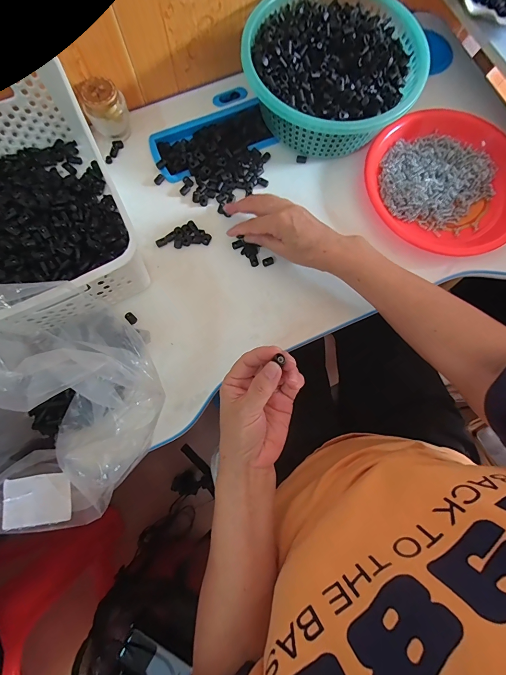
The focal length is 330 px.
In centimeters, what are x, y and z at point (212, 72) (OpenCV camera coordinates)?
(-6.5, -42.4, 52.1)

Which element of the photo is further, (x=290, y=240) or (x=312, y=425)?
(x=312, y=425)

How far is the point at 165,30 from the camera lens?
0.447 metres

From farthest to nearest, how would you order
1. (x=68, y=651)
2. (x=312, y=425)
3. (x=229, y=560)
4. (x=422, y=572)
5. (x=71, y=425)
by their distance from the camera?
(x=68, y=651) > (x=312, y=425) > (x=71, y=425) > (x=229, y=560) > (x=422, y=572)

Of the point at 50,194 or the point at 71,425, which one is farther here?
the point at 50,194

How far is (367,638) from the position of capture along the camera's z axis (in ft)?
0.615

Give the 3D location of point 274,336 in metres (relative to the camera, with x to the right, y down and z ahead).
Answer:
(0.029, -0.002, 0.434)

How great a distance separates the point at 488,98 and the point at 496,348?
0.500m

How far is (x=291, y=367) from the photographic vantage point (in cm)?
29.2

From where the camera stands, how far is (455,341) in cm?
34.0

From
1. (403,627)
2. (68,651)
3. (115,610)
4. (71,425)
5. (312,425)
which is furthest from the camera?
(68,651)

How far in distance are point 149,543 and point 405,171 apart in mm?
1004

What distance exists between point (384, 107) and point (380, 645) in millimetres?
555

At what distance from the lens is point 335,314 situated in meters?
0.429

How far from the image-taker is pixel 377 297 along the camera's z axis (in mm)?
379

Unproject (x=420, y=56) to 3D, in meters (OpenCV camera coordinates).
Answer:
(0.228, -0.382, 0.442)

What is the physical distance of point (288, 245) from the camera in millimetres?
395

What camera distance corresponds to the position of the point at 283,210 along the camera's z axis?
39.1 cm

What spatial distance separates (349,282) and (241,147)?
277 millimetres

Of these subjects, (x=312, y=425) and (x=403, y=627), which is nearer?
(x=403, y=627)

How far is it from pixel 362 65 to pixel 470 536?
553 mm

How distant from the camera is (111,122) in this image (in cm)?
48.6

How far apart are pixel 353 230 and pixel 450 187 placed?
0.146 metres
